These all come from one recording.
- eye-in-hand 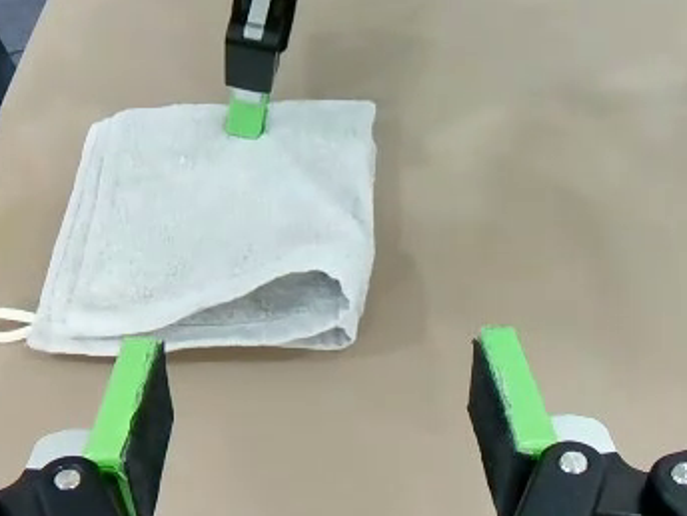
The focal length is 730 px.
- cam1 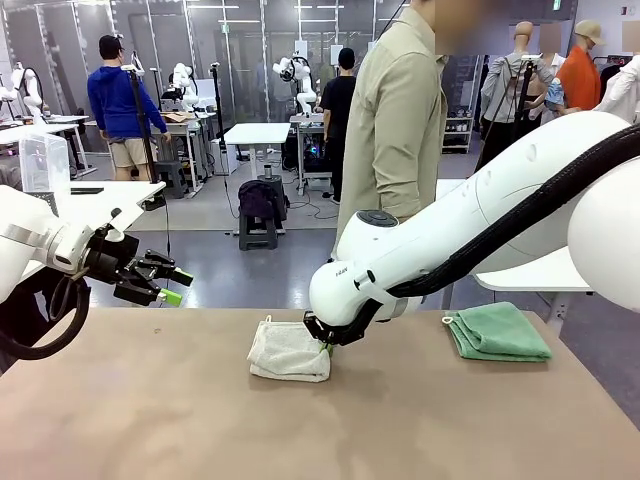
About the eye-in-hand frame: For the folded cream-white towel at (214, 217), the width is 19.0 centimetres.
